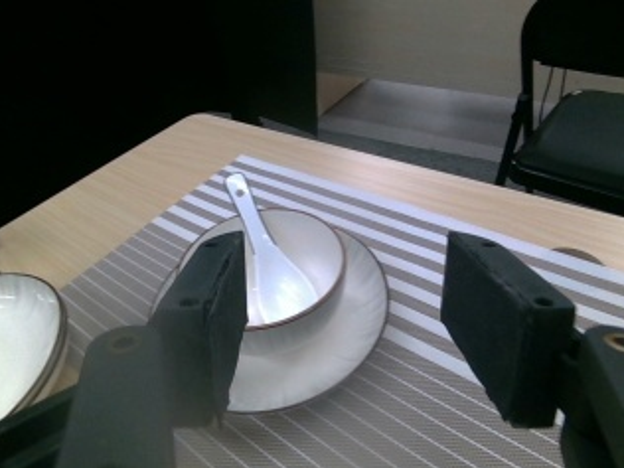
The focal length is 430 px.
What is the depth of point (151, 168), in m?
0.56
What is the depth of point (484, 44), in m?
1.36
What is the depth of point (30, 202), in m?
1.28
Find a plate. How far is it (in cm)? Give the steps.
Position in the image: (285, 378)
Edge pixels: (258, 411), (377, 263)
Apparent span = √((377 − 258)² + (411 − 263)²) = 190 px
Real span ≈ 14.0 cm
Depth = focal length × real span / apparent span = 430 × 14.0 / 190 = 31.7 cm
